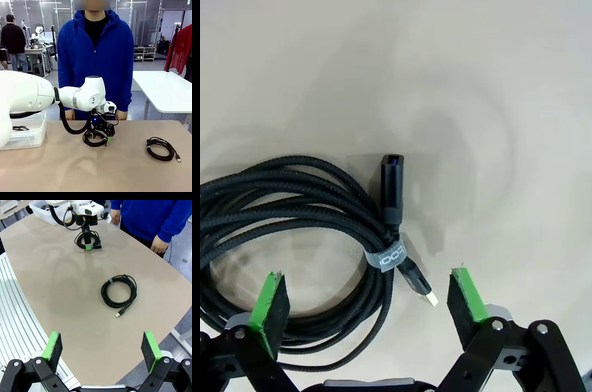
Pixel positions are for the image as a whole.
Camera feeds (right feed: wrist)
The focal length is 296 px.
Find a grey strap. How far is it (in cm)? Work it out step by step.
Pixel: (385, 256)
Edge pixels: (369, 263), (405, 251)
Size in pixels = sqrt((405 - 369)^2 + (263 - 251)^2) = 38 px
True size: about 1.9 cm
Depth = focal length * true size / size in pixels = 296 * 1.9 / 38 = 14.8 cm
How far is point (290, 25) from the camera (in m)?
0.115
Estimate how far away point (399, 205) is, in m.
0.137
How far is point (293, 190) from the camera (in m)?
0.131
